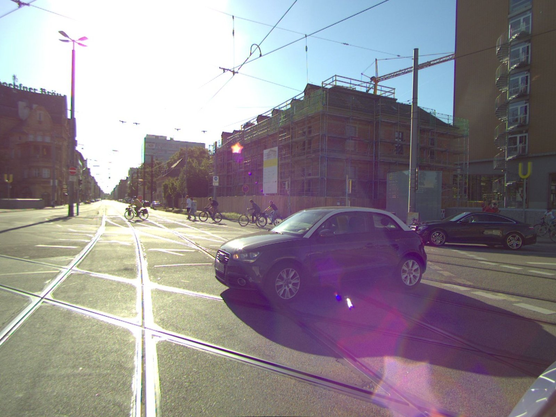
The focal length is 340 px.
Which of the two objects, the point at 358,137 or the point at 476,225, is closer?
the point at 476,225

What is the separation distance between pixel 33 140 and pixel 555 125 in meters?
85.1

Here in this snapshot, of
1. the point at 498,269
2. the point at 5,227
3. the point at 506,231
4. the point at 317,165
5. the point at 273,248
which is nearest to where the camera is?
the point at 273,248

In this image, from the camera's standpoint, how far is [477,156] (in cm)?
4884

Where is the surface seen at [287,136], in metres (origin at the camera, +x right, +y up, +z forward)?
(1.16, 8.53, 42.22)

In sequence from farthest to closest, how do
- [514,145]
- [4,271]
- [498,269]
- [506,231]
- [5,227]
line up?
1. [514,145]
2. [5,227]
3. [506,231]
4. [498,269]
5. [4,271]

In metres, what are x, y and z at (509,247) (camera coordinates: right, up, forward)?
(8.78, -1.44, 13.21)

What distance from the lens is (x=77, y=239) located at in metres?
11.6

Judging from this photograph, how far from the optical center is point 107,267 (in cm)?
726

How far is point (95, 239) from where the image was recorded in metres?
12.3

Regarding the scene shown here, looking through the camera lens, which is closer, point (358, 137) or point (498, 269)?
point (498, 269)

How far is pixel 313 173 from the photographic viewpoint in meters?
35.6

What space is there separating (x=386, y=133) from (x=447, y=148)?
9638 mm

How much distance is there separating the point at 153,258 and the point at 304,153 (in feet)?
98.2

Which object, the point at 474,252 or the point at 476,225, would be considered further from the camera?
the point at 476,225

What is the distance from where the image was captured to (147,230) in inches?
615

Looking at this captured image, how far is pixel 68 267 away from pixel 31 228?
10219mm

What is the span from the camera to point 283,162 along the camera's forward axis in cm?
4033

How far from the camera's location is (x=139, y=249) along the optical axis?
32.7 feet

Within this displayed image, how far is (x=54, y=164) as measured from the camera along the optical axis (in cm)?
6956

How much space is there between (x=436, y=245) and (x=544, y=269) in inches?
190

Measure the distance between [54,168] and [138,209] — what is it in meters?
57.4

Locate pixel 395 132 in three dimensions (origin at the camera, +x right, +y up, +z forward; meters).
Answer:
(12.86, 7.92, 37.62)
